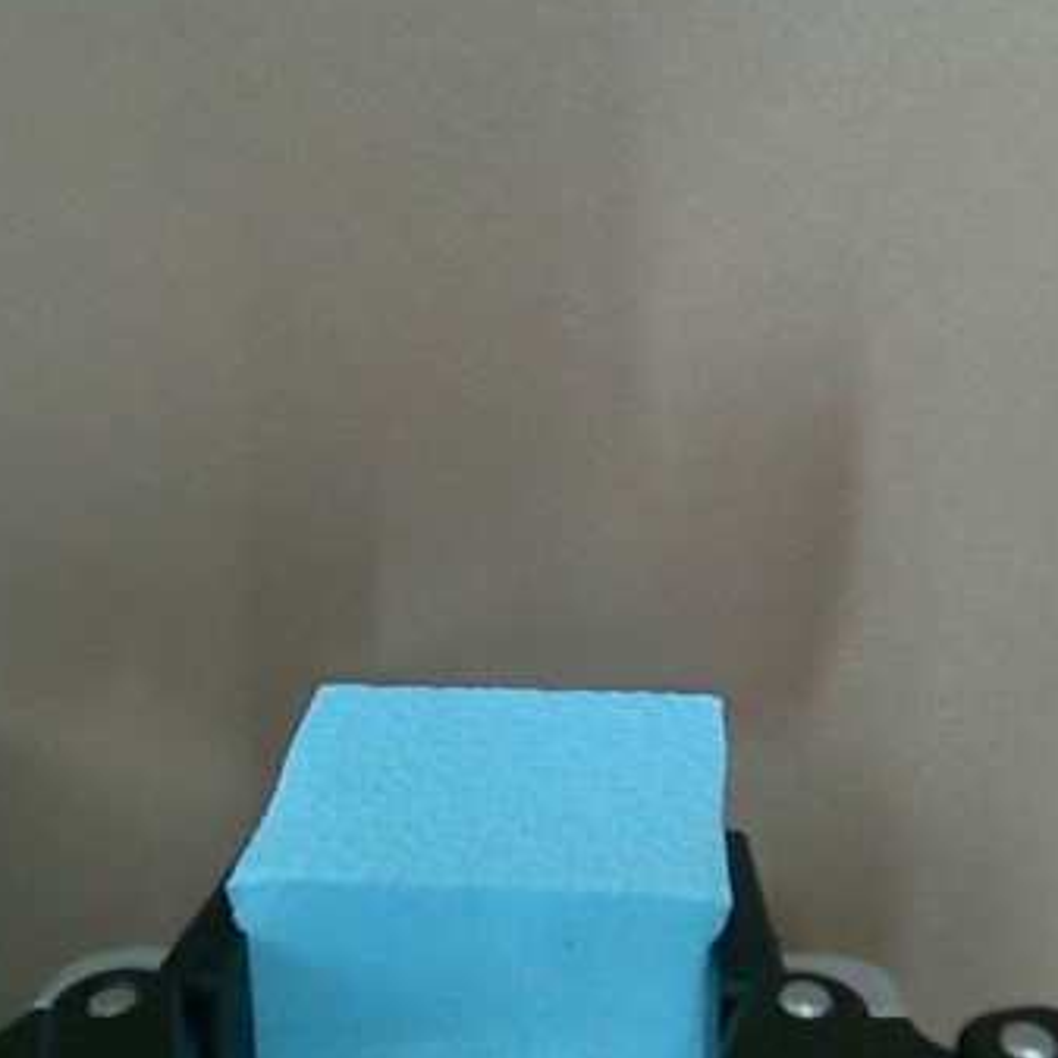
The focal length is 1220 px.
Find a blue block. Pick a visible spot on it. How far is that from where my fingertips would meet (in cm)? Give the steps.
Where the fingertips would meet: at (495, 938), depth ≈ 16.4 cm
Blue block: at (481, 880), depth ≈ 12.5 cm
Forward = object depth − fingertip depth = 12.5 − 16.4 = -3.9 cm
Right of the fingertips ≈ 0.1 cm
Down from the fingertips ≈ -2.1 cm
Distance = √(forward² + right² + down²) = √((-3.9)² + 0.1² + (-2.1)²) = 4.4 cm
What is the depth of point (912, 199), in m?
0.172
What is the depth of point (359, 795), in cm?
14.0
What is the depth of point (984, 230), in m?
0.172
